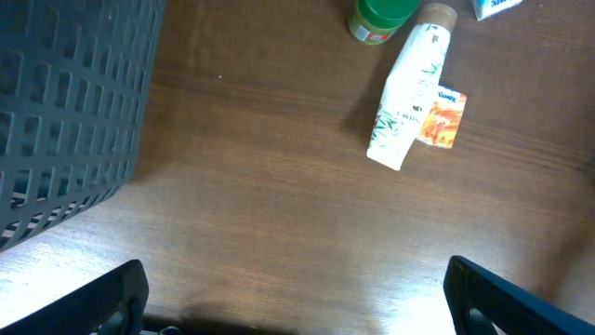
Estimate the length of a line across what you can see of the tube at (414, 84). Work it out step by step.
Actual span ≈ 6.5 cm
Opposite edges: (390, 74), (436, 94)
Apparent span = √((436 - 390)² + (94 - 74)²) = 50 px
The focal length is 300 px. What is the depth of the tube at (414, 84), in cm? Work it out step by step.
Depth = focal length · actual span / apparent span = 300 · 6.5 / 50 = 39.0 cm
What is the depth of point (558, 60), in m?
0.431
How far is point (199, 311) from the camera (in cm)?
42.4
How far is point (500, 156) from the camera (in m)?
0.433
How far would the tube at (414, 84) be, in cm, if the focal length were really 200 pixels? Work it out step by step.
Depth = focal length · actual span / apparent span = 200 · 6.5 / 50 = 26.0 cm
